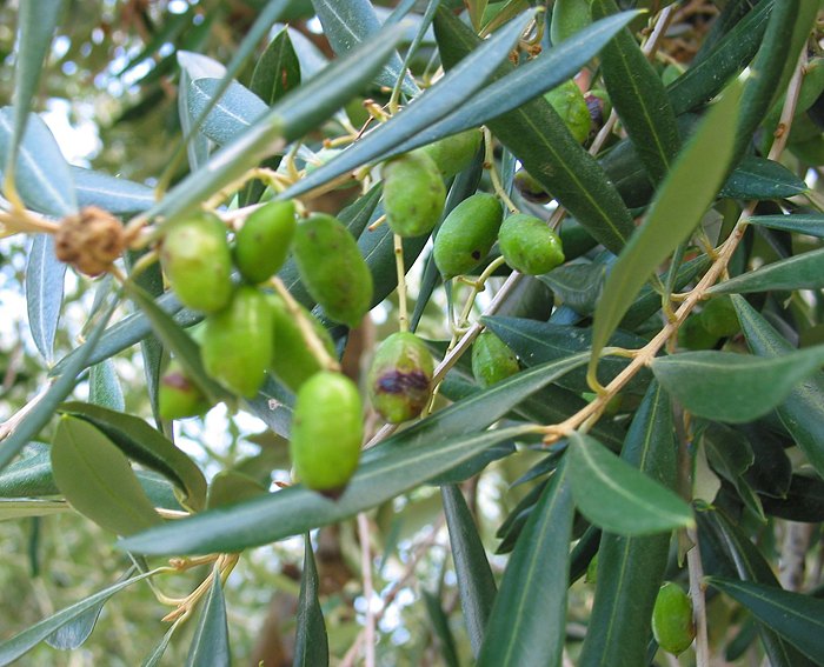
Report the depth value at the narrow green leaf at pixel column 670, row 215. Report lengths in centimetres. 23.7 cm.
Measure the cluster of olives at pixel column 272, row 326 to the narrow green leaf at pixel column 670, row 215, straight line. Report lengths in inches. 2.8 in.
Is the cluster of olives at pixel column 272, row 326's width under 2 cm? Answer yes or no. No.
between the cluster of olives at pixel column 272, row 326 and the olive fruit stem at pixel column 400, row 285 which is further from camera The olive fruit stem.
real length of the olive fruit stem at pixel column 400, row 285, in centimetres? 2.0 cm.
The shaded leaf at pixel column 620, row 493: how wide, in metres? 0.012 m.
